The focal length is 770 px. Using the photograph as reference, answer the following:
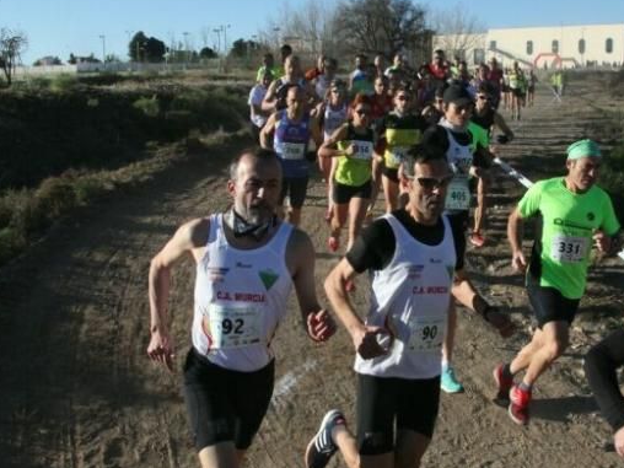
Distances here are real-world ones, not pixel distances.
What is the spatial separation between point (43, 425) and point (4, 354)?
139 centimetres

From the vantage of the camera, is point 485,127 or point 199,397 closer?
point 199,397

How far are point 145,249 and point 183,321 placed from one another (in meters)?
2.65

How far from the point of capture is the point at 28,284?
8484 mm

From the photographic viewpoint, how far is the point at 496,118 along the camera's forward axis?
1022 centimetres

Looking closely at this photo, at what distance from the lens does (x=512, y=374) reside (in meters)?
5.56

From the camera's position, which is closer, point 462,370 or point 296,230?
point 296,230

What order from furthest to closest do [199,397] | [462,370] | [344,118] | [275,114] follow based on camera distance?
[344,118]
[275,114]
[462,370]
[199,397]

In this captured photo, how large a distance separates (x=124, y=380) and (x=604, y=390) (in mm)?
4283

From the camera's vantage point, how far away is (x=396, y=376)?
3.89 metres

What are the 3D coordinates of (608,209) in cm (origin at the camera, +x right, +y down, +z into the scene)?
(210, -17, 533)

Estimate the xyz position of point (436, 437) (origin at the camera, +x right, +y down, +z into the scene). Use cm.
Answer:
(86, 139, 529)

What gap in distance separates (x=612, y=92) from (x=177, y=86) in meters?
30.3

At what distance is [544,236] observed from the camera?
17.5 feet

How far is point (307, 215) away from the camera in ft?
38.0

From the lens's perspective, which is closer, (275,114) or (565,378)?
(565,378)

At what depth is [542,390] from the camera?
5.93 meters

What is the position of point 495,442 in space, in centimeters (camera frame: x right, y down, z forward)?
(124, 141, 521)

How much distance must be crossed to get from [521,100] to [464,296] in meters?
27.9

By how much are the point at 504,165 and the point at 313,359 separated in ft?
26.4

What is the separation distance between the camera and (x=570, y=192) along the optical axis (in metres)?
5.35

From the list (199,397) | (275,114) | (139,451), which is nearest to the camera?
(199,397)

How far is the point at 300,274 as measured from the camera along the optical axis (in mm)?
3912
